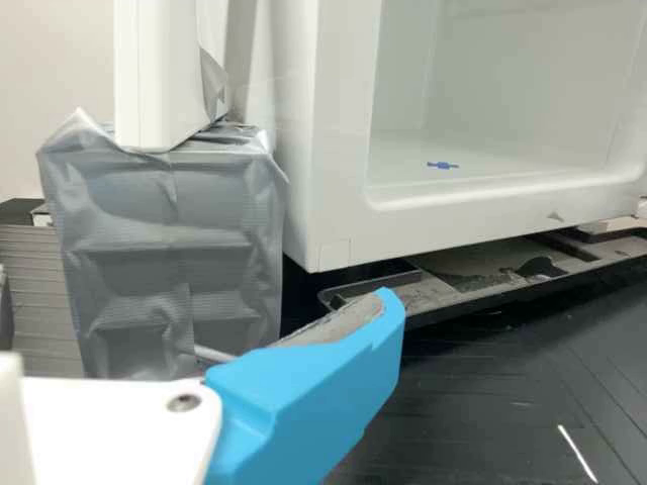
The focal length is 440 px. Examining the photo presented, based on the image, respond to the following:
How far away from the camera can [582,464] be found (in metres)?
0.171

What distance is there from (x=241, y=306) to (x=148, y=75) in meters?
0.100

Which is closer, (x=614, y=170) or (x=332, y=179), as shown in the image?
(x=332, y=179)

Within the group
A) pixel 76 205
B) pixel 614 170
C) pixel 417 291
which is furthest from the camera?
pixel 614 170

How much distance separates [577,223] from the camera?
1.080 ft

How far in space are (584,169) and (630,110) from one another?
2.04 inches

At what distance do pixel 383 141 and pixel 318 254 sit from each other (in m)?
0.269

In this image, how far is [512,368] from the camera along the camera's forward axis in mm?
223

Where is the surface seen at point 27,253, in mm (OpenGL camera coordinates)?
(-235, -9, -350)

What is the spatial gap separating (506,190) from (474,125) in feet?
0.657

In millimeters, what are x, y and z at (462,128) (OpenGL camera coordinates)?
(145, 122, -475)

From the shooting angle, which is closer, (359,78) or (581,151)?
(359,78)

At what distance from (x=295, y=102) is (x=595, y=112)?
0.907ft

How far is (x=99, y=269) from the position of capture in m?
0.179

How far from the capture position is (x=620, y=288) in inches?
12.15

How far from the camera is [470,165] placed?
1.177 feet

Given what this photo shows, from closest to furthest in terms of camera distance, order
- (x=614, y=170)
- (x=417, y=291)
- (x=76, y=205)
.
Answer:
1. (x=76, y=205)
2. (x=417, y=291)
3. (x=614, y=170)

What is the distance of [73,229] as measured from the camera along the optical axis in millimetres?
171

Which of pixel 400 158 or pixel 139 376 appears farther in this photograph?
pixel 400 158

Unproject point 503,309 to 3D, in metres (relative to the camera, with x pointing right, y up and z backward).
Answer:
(0.109, -0.042, -0.273)

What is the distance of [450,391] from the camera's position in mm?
206

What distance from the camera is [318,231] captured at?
22.2cm

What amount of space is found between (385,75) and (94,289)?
1.356 ft
